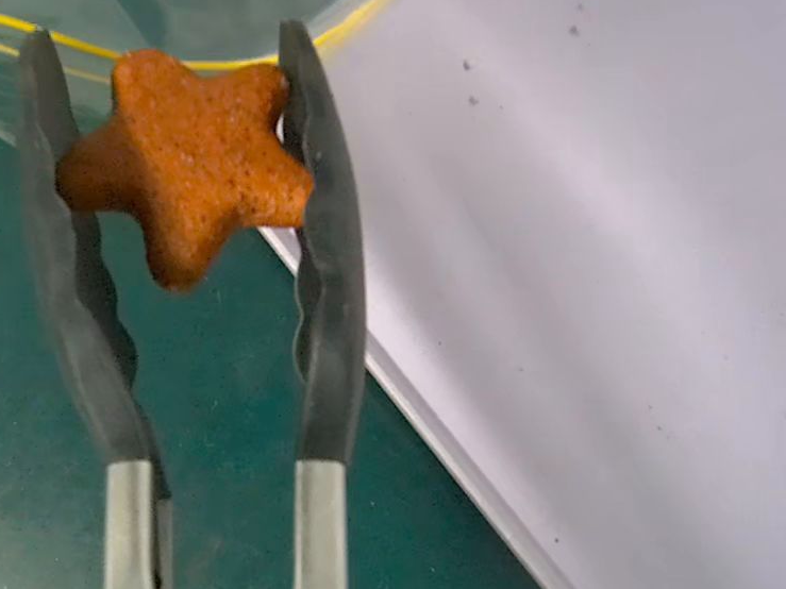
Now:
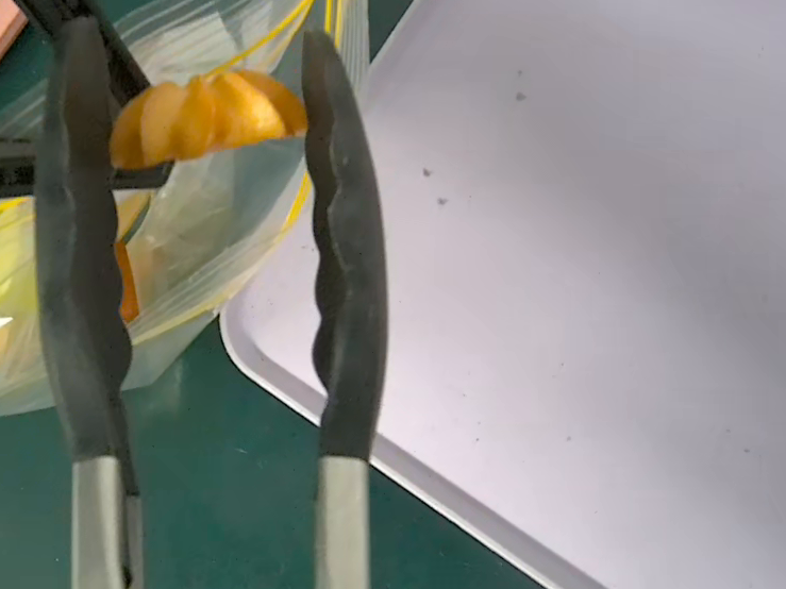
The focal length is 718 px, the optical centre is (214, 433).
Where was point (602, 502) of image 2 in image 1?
[531, 435]
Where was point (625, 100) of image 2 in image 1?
[660, 77]
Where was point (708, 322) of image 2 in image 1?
[664, 308]
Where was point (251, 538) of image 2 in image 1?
[190, 365]
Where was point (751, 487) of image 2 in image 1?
[652, 460]
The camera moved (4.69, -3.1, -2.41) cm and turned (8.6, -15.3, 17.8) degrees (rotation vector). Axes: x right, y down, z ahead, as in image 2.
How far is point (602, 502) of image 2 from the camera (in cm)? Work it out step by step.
Match in image 1: (531, 435)
Lens distortion: small
With the camera's turn undone = (531, 435) rotated by (-8.6, 15.3, -17.8) degrees = (795, 404)
Parallax in x = 795 - 602 = 193 px
Pixels from centre = 795 - 214 = 581 px
Depth = (focal length × move right - pixels from centre × move ahead) / parallax = (718 × 4.69 - 581 × (-2.41)) / 193 = (3367.42 - (-1400.21)) / 193 = 4767.63 / 193 = 24.7 cm
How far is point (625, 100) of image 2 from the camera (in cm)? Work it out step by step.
Match in image 1: (660, 77)
Lens distortion: small, but non-square pixels can throw off triangulation
Estimated depth ≈ 28.3 cm
